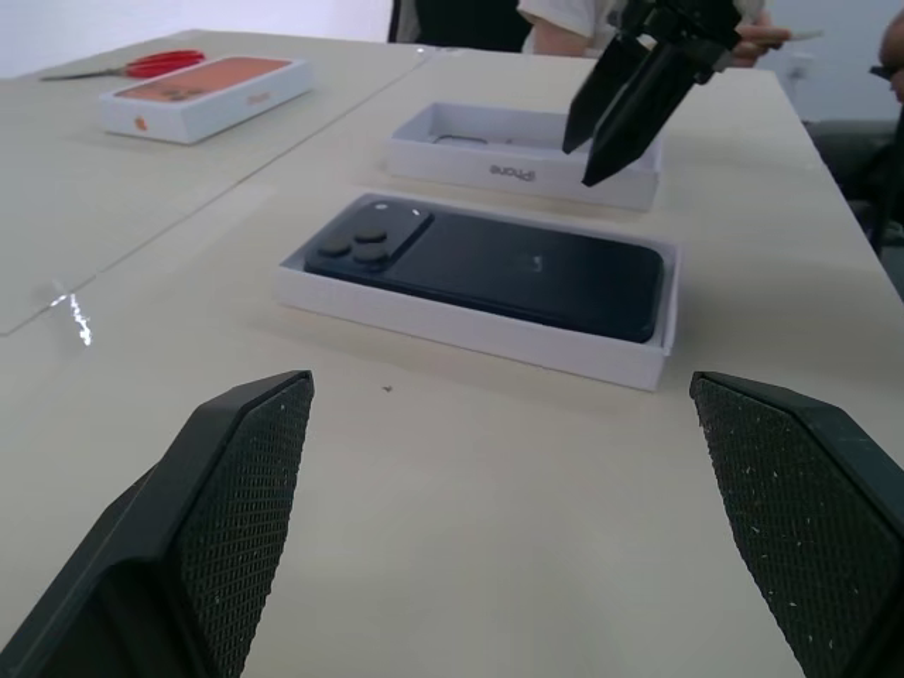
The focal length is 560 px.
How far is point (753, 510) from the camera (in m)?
0.083
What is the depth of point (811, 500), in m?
0.070
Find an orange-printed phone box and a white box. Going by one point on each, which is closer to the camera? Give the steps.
Orange-printed phone box: at (189, 105), depth ≈ 42.0 cm
White box: at (447, 156), depth ≈ 36.6 cm
Compare the depths: 36.6 < 42.0
Closer to the camera: white box
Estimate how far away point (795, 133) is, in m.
0.455
